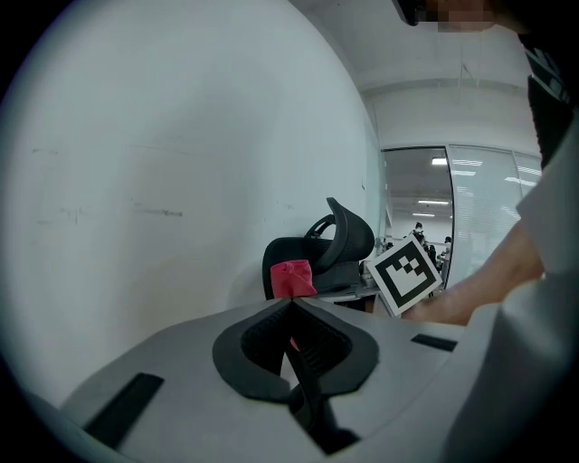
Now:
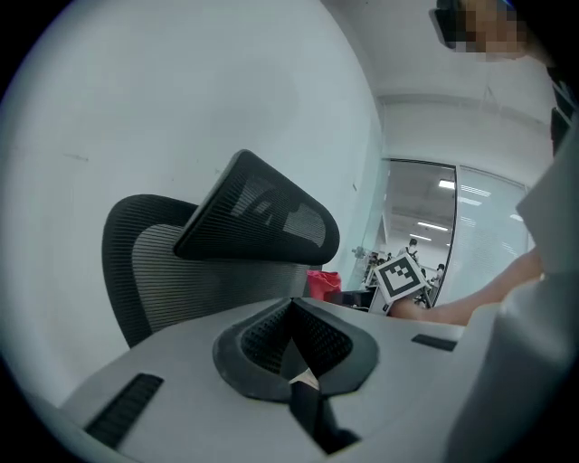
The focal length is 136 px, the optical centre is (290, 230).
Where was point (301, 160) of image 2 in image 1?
[330, 180]
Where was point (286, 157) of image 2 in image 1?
[322, 182]
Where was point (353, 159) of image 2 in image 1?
[358, 163]
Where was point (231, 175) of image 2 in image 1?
[345, 221]
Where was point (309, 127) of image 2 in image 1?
[330, 150]
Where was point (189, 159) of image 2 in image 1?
[272, 201]
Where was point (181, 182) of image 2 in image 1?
[270, 220]
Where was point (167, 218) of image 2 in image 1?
[288, 252]
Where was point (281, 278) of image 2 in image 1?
[342, 274]
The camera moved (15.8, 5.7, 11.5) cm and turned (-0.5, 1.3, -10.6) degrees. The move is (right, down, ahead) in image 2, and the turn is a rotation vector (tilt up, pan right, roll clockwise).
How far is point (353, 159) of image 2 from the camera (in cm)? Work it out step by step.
In image 1: (358, 163)
Lens distortion: too large to triangulate
Estimated depth ~ 75.5 cm
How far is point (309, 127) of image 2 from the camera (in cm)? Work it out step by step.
In image 1: (330, 150)
Lens distortion: too large to triangulate
Estimated depth ~ 43.0 cm
